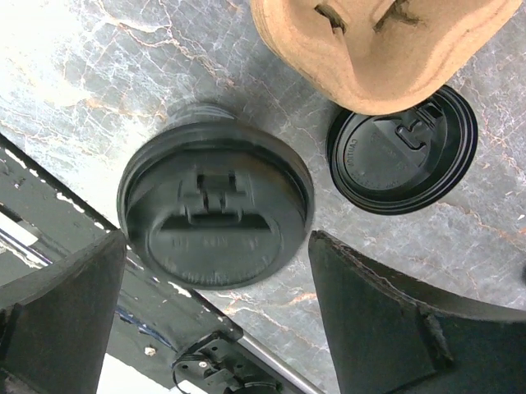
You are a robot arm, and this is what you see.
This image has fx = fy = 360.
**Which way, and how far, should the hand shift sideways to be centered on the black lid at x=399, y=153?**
Right: 126 mm

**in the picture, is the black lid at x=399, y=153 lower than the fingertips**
No

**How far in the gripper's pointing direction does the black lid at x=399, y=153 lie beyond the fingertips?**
Approx. 97 mm

